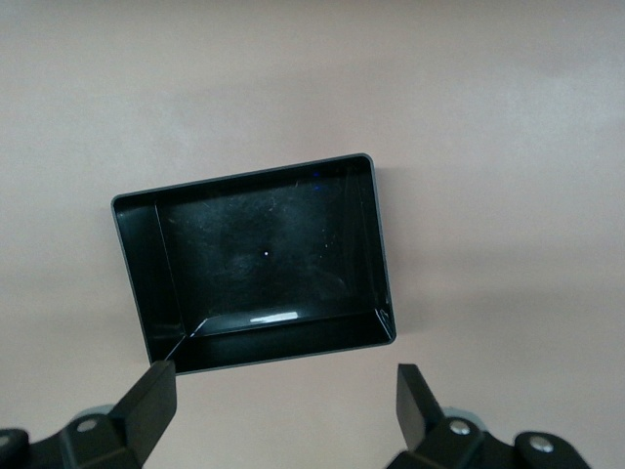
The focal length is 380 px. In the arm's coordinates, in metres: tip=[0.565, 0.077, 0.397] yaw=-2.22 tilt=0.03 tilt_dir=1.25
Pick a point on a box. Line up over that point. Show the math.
Box: at (255, 268)
Going straight down, the gripper lands at: (313, 242)
Offset right in the picture ~ -0.087 m
Offset up in the picture ~ -0.038 m
Picture right, in the arm's axes = (cos(yaw), sin(yaw)) = (cos(-2.22), sin(-2.22)) = (-0.605, -0.797)
Picture up, in the arm's axes = (-sin(yaw), cos(yaw)) = (0.797, -0.605)
Move = offset right * picture right + offset up * picture up = -0.087 * (-0.605, -0.797) + (-0.038) * (0.797, -0.605) = (0.022, 0.092) m
New position = tip + move = (0.565, 0.077) + (0.022, 0.092) = (0.587, 0.169) m
Length of the move = sqrt(0.022**2 + 0.092**2) = 0.095 m
Lined up before the move (within 0.02 m)? 0.095 >= 0.02, so no
